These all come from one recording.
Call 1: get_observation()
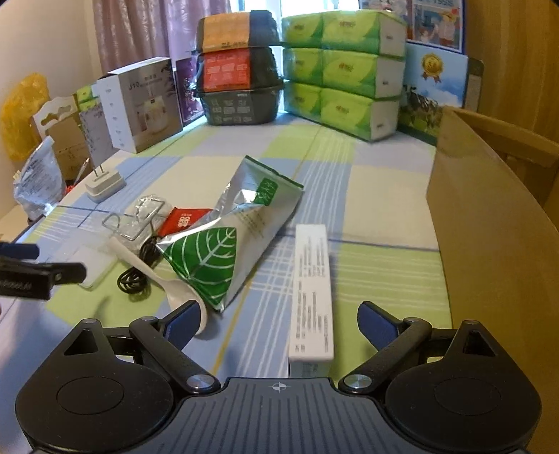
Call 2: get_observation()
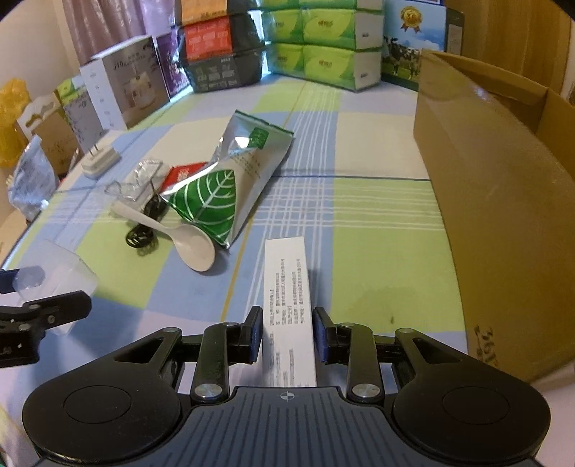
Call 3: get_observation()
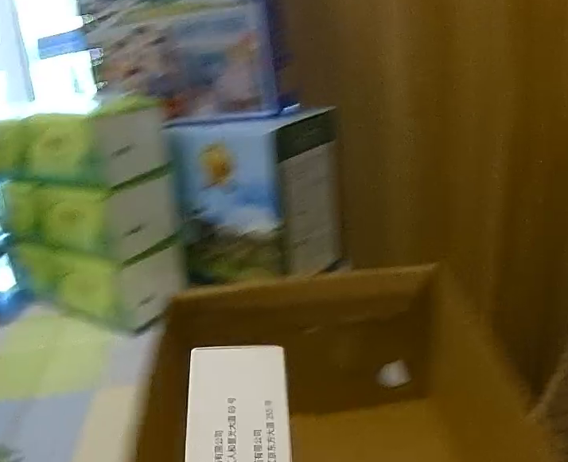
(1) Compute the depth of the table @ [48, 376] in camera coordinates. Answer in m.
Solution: 0.591
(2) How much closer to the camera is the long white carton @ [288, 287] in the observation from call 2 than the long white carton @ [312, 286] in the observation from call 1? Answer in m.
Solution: 0.047
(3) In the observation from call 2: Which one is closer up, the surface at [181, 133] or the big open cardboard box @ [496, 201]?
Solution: big open cardboard box @ [496, 201]
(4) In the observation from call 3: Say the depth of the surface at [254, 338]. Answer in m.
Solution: 0.467
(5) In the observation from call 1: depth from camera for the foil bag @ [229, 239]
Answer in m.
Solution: 0.230
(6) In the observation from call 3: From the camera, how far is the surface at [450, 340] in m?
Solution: 0.433
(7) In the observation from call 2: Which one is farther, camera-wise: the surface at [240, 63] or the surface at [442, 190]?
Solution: surface at [240, 63]
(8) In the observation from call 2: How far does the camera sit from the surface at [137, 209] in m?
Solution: 0.264
